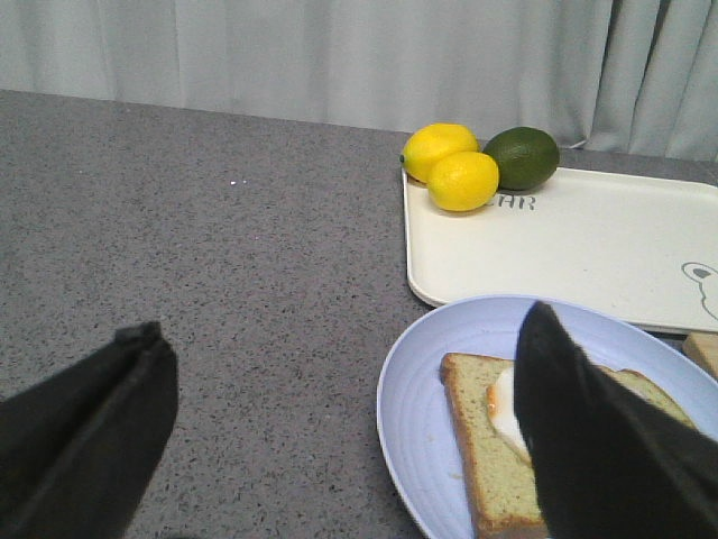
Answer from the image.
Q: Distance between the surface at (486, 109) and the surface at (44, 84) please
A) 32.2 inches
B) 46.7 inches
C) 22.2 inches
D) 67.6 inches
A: C
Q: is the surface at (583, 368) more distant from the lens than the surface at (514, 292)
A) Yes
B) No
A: B
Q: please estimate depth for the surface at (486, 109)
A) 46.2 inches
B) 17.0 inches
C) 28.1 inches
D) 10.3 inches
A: C
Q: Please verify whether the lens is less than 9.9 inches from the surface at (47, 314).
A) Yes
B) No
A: B
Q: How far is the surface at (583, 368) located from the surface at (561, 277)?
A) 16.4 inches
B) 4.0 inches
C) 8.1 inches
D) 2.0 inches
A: A
